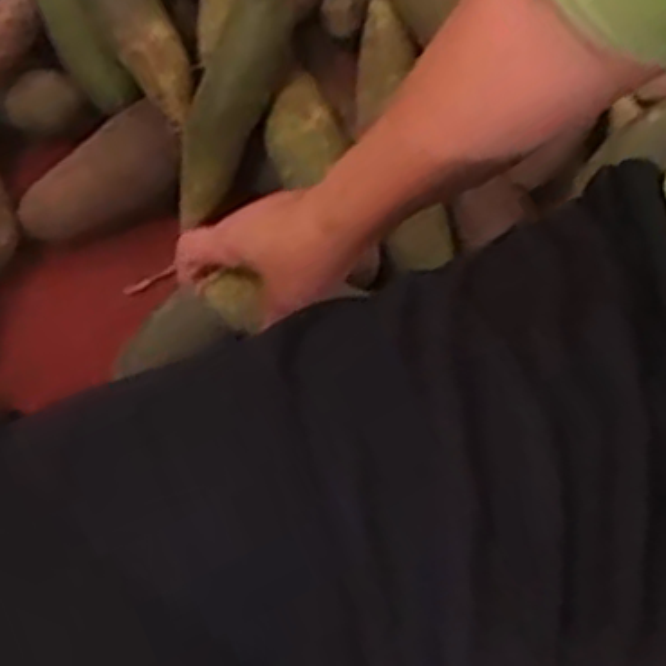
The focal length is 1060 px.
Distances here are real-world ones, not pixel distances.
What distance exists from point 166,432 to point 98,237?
47.3cm

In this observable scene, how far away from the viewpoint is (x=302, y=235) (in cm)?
57.1

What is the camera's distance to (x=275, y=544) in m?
0.371

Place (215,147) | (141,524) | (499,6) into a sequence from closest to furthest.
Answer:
(141,524) < (499,6) < (215,147)

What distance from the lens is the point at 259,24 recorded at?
72.0 centimetres

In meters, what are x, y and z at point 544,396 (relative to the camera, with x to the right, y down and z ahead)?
(0.072, 0.021, 0.384)

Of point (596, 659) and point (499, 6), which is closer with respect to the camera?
point (596, 659)

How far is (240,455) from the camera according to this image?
14.59 inches

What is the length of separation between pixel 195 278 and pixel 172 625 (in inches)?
12.28

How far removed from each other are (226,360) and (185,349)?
364mm

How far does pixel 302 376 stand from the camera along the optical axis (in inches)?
15.09

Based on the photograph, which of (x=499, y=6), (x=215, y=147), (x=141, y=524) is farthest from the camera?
(x=215, y=147)

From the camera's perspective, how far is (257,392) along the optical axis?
0.377 meters

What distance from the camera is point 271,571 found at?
0.371m

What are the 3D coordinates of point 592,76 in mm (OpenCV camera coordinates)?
(109, -109, 452)

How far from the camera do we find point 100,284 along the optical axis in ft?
2.575

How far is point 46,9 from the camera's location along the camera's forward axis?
81.6 cm

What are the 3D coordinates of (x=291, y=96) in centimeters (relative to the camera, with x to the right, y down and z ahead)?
(-3.1, -17.2, 75.9)

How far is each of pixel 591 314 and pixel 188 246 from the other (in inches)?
12.07

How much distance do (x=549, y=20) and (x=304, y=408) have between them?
19.8 cm

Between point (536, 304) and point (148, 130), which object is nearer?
point (536, 304)

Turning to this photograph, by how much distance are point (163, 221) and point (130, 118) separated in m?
0.087
